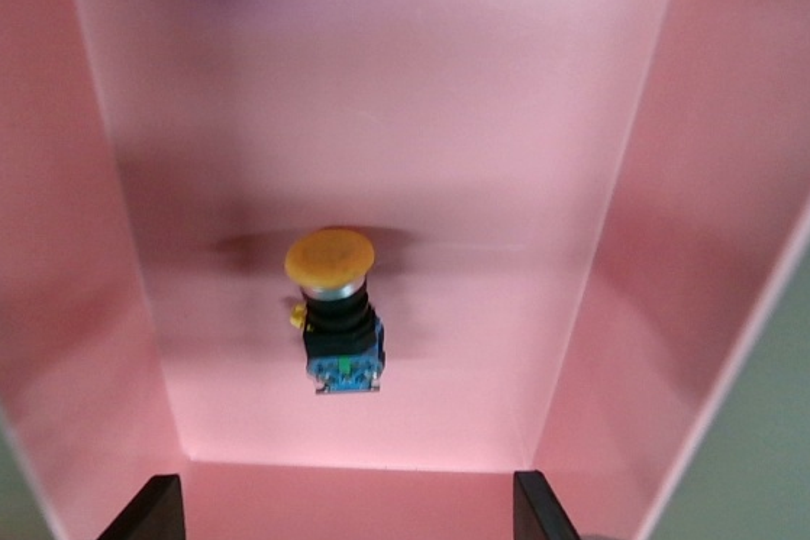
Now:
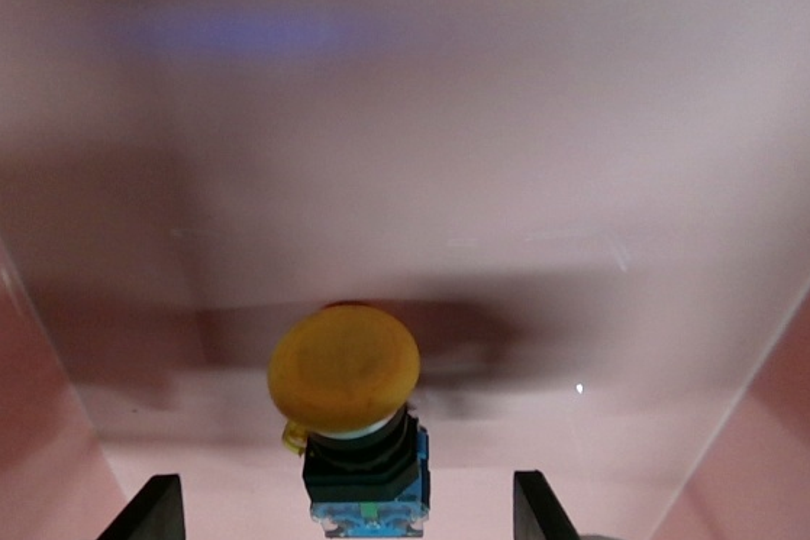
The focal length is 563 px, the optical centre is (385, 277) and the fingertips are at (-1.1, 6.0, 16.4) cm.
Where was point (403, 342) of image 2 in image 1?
[366, 244]
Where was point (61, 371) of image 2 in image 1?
[139, 284]
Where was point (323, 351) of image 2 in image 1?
[318, 248]
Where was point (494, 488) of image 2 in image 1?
[432, 376]
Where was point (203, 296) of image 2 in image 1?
[242, 223]
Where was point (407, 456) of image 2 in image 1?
[369, 324]
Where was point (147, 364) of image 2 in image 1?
[199, 277]
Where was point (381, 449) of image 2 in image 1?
[352, 313]
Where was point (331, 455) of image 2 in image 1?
[320, 317]
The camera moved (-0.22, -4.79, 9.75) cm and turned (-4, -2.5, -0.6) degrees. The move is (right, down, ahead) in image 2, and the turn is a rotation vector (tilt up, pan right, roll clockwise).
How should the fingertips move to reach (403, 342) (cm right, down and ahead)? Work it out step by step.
Match in image 1: (366, 244)
Lens distortion: small
Without the rotation = (366, 244) rotated by (4, 2.5, 0.6) degrees = (391, 204)
Shift in y = 204 - 342 = -138 px
Pixels from centre = 204 - 277 = -73 px
Depth = (focal length · move down - pixels from centre · move ahead) / shift = (563 · (-4.79) - (-73) · 9.75) / (-138) = (-2696.77 - (-711.75)) / (-138) = -1985.02 / (-138) = 14.4 cm
Right of the camera = (x - centre x) · depth / focal length = (403 - 385) · 14.4 / 563 = 0.5 cm
Down from the camera = (y - centre y) · depth / focal length = (342 - 277) · 14.4 / 563 = 1.7 cm
From the fingertips = (right, down, depth) - fingertips = (0.5, 1.7, 14.4) - (-1.1, 6.0, 16.4) = (1.6, -4.3, -2.0) cm
Between the fingers? no
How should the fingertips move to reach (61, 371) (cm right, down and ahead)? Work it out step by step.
Match in image 1: (139, 284)
Lens distortion: small
Without the rotation = (139, 284) rotated by (4, 2.5, 0.6) degrees = (167, 242)
Shift in y = 242 - 371 = -129 px
Pixels from centre = 242 - 277 = -35 px
Depth = (focal length · move down - pixels from centre · move ahead) / shift = (563 · (-4.79) - (-35) · 9.75) / (-129) = (-2696.77 - (-341.25)) / (-129) = -2355.52 / (-129) = 18.3 cm
Right of the camera ≈ -10.7 cm
Down from the camera ≈ 3.1 cm
From the fingertips = (right, down, depth) - fingertips = (-10.7, 3.1, 18.3) - (-1.1, 6.0, 16.4) = (-9.6, -2.9, 1.9) cm
Between the fingers? no
